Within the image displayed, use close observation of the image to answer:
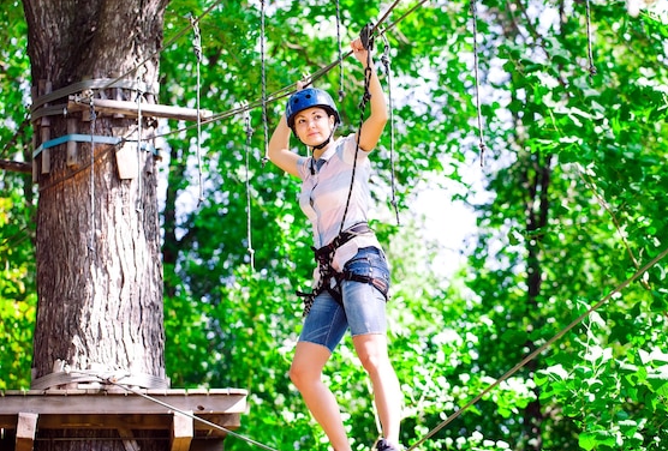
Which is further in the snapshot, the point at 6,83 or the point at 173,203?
the point at 173,203

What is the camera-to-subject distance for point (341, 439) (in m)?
7.40

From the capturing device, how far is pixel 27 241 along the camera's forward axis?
2155cm

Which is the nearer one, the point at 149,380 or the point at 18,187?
the point at 149,380

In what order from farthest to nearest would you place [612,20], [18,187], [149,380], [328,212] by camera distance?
1. [18,187]
2. [612,20]
3. [149,380]
4. [328,212]

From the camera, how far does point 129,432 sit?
907 centimetres

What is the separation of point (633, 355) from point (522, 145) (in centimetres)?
1409

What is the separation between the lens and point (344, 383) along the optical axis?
1633 centimetres

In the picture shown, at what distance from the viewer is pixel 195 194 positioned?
83.4 feet

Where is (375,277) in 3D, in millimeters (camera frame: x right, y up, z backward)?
(150, -189, -7343)

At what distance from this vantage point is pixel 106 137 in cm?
1011

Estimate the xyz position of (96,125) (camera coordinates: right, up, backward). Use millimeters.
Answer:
(-1191, 504, -10201)

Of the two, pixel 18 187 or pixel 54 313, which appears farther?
pixel 18 187

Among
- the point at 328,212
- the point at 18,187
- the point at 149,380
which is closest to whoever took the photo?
the point at 328,212

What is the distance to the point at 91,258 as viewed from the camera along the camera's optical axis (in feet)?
31.9

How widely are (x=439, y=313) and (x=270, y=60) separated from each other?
109 inches

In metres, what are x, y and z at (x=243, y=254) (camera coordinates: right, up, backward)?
(-1.11, -0.36, -24.77)

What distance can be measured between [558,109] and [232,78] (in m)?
9.04

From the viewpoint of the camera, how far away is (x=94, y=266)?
971 cm

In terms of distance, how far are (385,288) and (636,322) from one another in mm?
5033

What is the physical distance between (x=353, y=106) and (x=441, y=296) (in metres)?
2.17

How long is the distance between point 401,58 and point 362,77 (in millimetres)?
974

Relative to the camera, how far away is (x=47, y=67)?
34.6 feet
